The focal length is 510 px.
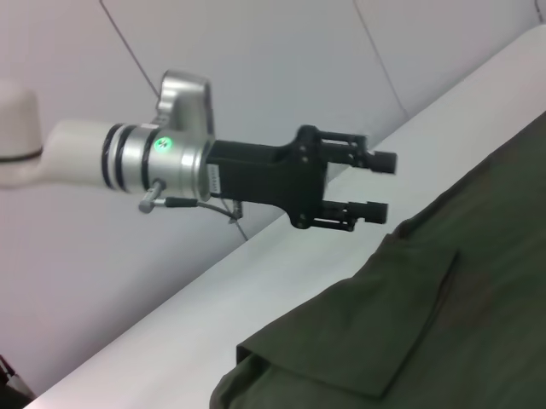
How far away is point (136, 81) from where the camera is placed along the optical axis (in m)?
0.783

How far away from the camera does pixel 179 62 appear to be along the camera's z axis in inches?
31.67

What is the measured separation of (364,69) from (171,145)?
0.585m

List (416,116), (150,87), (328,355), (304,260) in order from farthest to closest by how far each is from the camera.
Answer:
(416,116)
(150,87)
(304,260)
(328,355)

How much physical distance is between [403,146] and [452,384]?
558 millimetres

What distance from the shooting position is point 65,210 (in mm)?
775

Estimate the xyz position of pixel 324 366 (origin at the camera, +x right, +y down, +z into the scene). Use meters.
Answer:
(0.041, 0.142, 0.457)

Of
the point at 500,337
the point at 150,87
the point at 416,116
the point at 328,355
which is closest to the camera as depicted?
the point at 500,337

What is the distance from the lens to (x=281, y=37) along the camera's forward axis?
0.867 metres

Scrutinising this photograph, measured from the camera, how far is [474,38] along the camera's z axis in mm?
1035

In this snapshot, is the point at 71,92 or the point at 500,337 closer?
the point at 500,337

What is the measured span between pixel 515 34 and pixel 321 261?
2.404ft

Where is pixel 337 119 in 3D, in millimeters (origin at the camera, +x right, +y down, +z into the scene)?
(108, -156, 936)

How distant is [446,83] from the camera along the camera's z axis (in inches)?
40.30

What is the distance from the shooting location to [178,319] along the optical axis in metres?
0.742

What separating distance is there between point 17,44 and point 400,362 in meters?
0.641

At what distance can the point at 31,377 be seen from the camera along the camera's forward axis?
806 mm

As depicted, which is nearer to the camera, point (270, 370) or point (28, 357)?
point (270, 370)

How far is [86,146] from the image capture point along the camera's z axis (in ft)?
1.492

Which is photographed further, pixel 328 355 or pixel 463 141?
pixel 463 141

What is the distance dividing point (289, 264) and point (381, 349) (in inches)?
10.84

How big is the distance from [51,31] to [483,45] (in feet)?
2.616

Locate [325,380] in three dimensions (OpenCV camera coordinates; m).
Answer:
(0.041, 0.149, 0.442)
